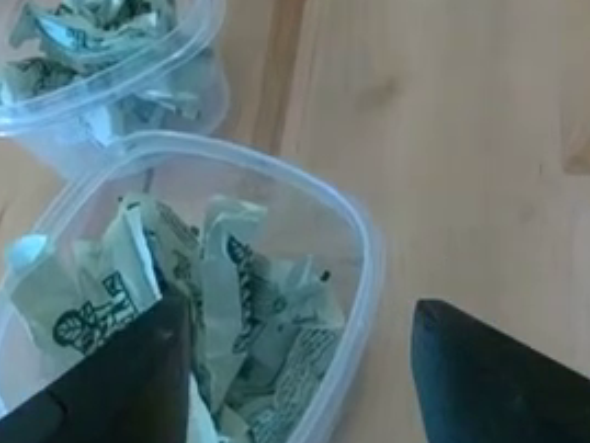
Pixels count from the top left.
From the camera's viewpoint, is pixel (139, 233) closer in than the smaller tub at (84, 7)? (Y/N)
Y

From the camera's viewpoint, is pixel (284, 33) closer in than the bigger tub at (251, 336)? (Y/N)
N

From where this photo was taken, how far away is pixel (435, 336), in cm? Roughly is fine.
10 centimeters

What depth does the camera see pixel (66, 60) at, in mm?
205 millimeters

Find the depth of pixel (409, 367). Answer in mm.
198 millimeters

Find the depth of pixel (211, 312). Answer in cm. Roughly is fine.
16 centimeters

